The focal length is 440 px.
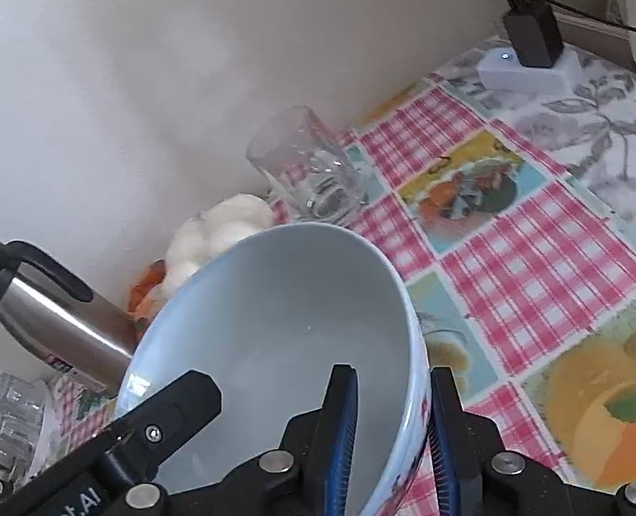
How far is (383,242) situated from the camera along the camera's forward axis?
0.403m

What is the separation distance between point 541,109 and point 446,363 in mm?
276

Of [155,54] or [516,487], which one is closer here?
[516,487]

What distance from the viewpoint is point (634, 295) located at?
0.750 feet

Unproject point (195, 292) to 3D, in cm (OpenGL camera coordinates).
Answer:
(-4.6, -1.3, -16.1)

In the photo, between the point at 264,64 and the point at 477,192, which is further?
the point at 264,64

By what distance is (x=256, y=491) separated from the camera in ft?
0.228

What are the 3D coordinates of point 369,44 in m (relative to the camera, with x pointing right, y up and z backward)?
(0.062, 0.293, -0.551)

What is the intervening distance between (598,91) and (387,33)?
303 millimetres

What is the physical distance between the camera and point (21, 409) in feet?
2.139

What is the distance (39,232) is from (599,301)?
0.741m

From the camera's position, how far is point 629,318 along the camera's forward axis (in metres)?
0.223

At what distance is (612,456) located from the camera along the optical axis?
187 millimetres

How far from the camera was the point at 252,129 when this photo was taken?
59.8cm

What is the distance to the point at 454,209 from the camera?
36.9 centimetres

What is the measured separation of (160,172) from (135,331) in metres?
0.228

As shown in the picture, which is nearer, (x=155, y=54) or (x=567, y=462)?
(x=567, y=462)
